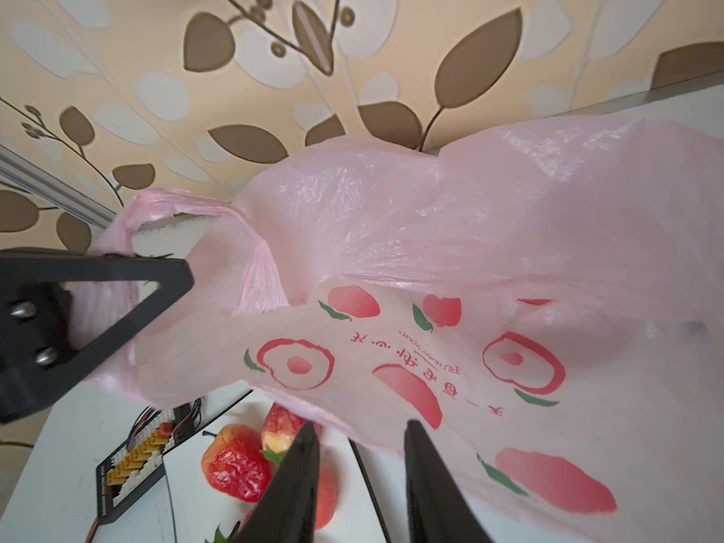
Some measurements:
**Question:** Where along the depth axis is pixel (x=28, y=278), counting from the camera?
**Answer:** 13.0 cm

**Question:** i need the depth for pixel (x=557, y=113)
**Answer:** 39.6 cm

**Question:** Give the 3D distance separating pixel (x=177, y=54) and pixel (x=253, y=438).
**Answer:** 42.1 cm

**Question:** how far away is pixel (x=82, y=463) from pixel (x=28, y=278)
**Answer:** 45.6 cm

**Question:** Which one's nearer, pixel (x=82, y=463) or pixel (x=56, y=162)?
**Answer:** pixel (x=82, y=463)

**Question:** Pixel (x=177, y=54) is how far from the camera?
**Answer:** 35.6 cm

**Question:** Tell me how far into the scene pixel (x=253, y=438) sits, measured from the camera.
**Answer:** 31.8 cm

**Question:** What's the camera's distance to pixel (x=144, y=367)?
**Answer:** 16.8 cm

